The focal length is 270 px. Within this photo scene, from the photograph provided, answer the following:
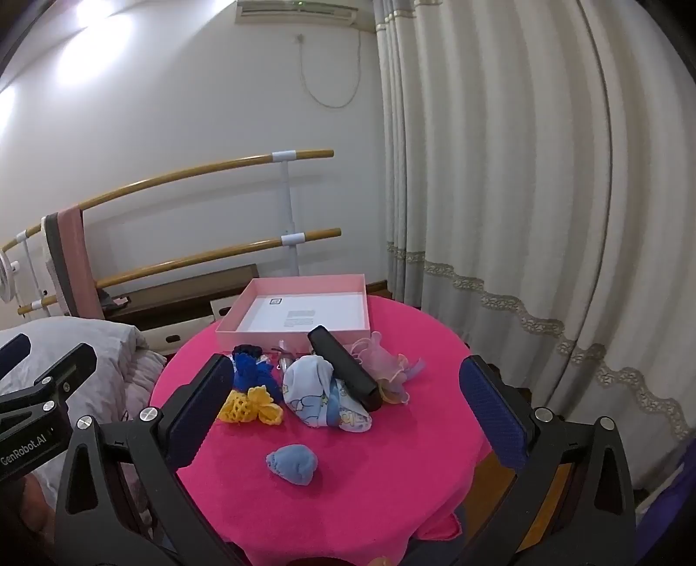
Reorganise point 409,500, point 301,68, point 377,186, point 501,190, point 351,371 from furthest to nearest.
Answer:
point 377,186
point 301,68
point 501,190
point 351,371
point 409,500

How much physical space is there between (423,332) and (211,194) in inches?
62.89

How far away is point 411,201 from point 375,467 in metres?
1.588

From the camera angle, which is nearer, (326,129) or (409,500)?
(409,500)

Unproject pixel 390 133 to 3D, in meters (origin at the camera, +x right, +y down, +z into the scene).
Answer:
(0.316, -1.013, 1.656)

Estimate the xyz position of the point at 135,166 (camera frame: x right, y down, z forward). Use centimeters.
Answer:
(-134.9, -72.9, 121.3)

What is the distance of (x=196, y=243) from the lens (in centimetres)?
162.5

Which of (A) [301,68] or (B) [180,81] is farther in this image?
(A) [301,68]

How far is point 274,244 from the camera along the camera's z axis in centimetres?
153.2

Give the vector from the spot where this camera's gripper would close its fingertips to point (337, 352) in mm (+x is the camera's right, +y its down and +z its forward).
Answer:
(-12, 71, 259)

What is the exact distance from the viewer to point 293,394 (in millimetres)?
339

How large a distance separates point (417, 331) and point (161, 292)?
1667 mm

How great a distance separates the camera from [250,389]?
34.2 centimetres

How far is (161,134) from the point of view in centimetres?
122.4

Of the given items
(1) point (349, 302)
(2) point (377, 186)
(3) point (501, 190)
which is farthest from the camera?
(2) point (377, 186)

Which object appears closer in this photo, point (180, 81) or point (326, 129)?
point (180, 81)

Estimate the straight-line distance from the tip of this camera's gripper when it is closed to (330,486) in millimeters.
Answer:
254

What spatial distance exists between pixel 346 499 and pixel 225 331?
371 mm

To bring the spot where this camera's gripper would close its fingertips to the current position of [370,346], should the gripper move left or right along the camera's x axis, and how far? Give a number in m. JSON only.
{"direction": "right", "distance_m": 0.036}

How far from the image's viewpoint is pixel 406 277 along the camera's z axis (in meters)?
1.890

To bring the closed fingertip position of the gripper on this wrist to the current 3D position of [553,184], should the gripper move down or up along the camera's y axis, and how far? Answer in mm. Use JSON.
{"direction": "up", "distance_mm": 404}

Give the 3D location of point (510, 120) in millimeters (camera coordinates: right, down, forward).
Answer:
(708, -680, 838)

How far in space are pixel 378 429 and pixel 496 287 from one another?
109.9 centimetres

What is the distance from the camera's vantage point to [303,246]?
6.596 feet

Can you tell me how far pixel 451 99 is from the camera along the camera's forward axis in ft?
3.589

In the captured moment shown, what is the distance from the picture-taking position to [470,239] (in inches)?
51.05

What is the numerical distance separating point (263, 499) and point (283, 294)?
0.540 metres
